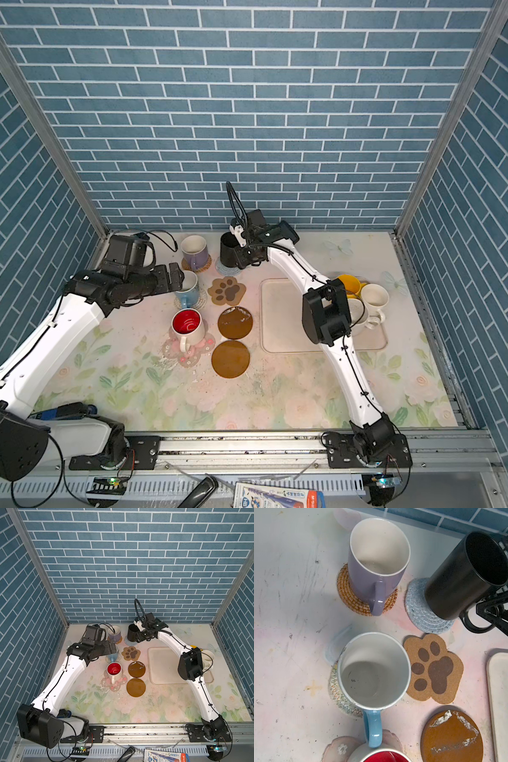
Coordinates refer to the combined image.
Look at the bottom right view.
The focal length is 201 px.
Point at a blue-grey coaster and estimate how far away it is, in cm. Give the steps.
Position in the image: (415, 612)
Opposite edges: (409, 582), (440, 634)
Size in pixels = sqrt((440 - 409)^2 + (634 - 582)^2) = 61 px
Physical size ≈ 11.0 cm
Distance from the camera = focal length * physical size / size in pixels = 201 * 11.0 / 61 = 36.2 cm
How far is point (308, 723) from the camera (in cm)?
29.3
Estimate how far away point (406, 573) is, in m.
0.40
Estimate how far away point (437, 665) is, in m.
0.36
